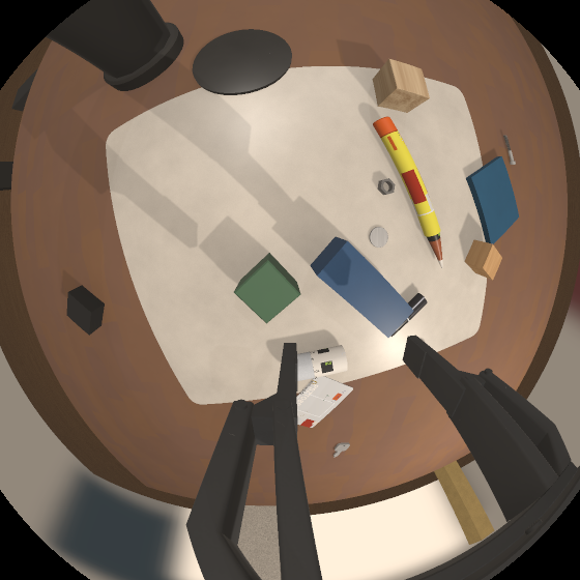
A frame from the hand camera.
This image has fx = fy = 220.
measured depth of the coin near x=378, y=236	174 millimeters.
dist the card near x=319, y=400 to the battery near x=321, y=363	79 millimeters.
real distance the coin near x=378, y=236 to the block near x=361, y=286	53 millimeters.
